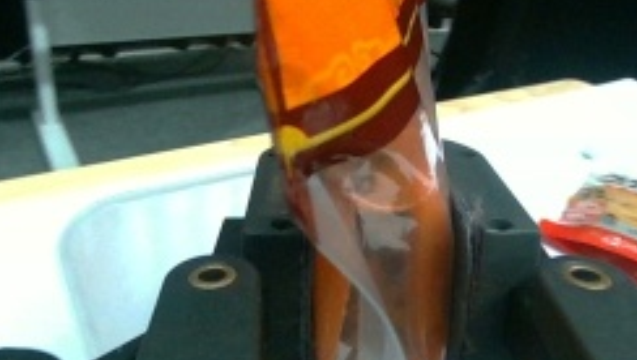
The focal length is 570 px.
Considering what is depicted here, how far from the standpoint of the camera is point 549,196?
0.40 meters

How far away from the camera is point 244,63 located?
2.16 metres

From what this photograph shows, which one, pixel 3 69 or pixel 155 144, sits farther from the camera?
pixel 3 69

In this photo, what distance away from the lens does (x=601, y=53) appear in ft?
4.33

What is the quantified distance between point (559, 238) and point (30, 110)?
1.68 m

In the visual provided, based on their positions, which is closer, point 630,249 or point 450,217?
point 450,217

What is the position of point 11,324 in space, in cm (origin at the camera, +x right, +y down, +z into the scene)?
(-13.6, 6.4, 24.8)

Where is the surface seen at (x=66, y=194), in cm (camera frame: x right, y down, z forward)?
(-15.1, 0.9, 33.6)

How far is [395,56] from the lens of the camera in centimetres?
6.8

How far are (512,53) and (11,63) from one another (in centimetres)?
149.8

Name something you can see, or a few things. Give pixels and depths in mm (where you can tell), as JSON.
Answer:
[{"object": "bag", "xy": [353, 92], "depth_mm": 68}, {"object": "bin", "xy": [155, 236]}]

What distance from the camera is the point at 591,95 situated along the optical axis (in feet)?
1.94

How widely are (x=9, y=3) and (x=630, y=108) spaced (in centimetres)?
173.0

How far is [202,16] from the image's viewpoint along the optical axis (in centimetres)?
171.3

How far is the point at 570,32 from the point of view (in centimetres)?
138.1

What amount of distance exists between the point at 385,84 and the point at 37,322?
0.781 ft

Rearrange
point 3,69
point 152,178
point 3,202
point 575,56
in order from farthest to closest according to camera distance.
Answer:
point 3,69 → point 575,56 → point 152,178 → point 3,202

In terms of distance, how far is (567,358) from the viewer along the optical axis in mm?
64
